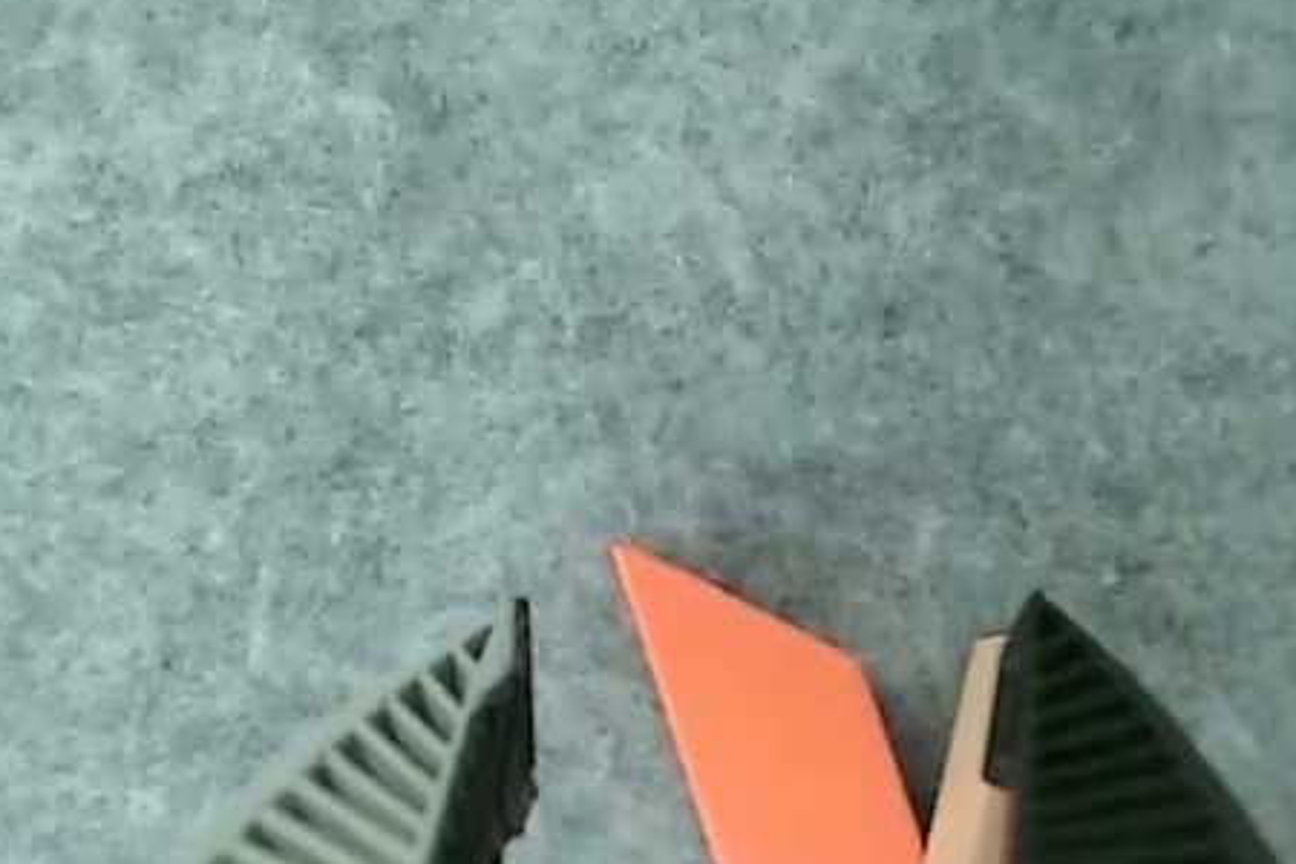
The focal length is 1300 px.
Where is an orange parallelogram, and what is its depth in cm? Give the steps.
Position in the image: (776, 721)
Opposite edges: (692, 786), (883, 723)
Size in pixels = sqrt((883 - 692)**2 + (786 - 723)**2) = 201 px
Real size ~ 2.5 cm
Distance from the camera = focal length * real size / size in pixels = 1300 * 2.5 / 201 = 16.2 cm
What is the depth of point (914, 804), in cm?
16.9
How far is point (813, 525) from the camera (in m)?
0.173
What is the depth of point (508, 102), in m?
0.179
